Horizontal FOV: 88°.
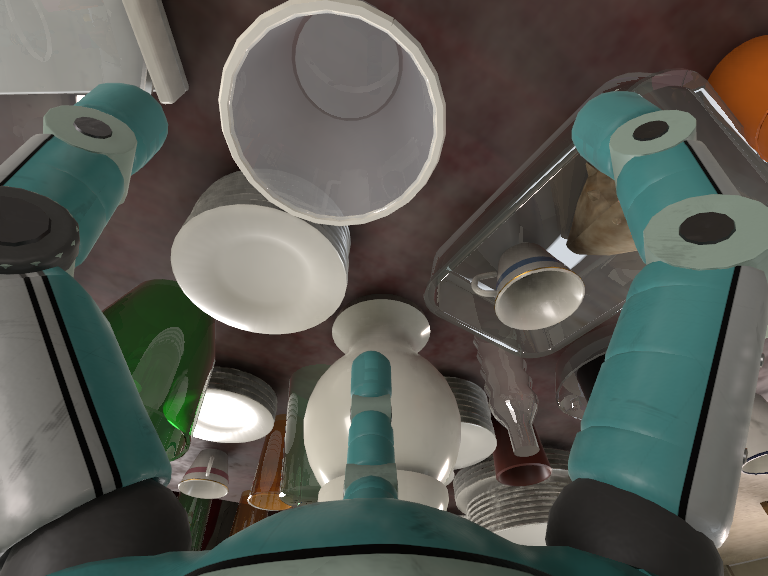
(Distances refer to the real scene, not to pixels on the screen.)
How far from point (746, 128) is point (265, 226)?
0.339 metres

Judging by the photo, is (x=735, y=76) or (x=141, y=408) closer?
(x=141, y=408)

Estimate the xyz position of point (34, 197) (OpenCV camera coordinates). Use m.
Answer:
(-0.058, -0.015, 0.066)

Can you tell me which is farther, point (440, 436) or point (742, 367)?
point (440, 436)

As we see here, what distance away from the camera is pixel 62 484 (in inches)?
1.74

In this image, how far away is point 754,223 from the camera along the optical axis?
6.2 cm

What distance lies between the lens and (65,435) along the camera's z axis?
4.7 centimetres

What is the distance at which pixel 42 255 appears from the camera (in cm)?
6.0

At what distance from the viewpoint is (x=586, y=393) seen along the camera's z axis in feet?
1.662

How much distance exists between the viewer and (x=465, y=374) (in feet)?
1.806

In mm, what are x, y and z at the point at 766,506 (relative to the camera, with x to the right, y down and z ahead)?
(2910, 1663, 3029)

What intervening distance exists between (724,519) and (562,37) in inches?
12.56

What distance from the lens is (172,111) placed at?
30.8 centimetres

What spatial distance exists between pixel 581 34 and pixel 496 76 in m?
0.060

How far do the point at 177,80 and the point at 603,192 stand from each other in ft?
1.056

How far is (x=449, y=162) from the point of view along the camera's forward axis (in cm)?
33.9

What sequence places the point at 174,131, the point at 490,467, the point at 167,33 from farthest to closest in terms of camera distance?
the point at 490,467, the point at 174,131, the point at 167,33

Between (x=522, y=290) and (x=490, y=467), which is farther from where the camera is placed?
(x=490, y=467)

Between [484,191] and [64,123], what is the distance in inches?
12.70

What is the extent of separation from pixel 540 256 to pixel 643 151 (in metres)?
0.287

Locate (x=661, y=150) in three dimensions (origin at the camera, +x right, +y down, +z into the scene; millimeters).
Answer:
(58, -29, 83)

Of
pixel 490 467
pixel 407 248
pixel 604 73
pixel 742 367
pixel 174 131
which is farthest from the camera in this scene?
pixel 490 467

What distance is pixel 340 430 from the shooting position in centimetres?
32.2
